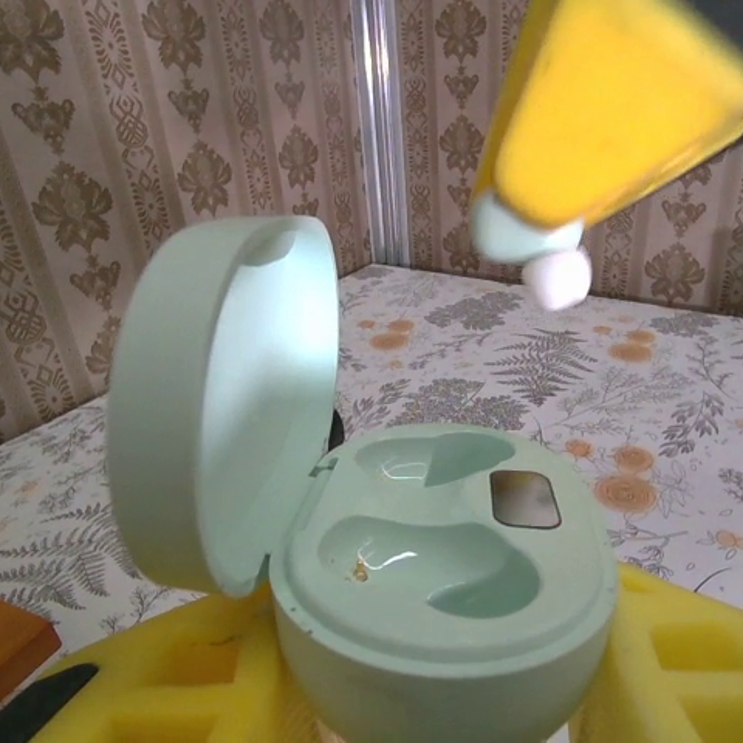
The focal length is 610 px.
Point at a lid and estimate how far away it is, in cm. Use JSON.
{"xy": [226, 352], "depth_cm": 7.3}
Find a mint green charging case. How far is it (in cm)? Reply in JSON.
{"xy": [437, 561], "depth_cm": 7.0}
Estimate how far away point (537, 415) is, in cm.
48.5
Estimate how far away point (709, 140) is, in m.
0.087
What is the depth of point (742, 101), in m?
0.083
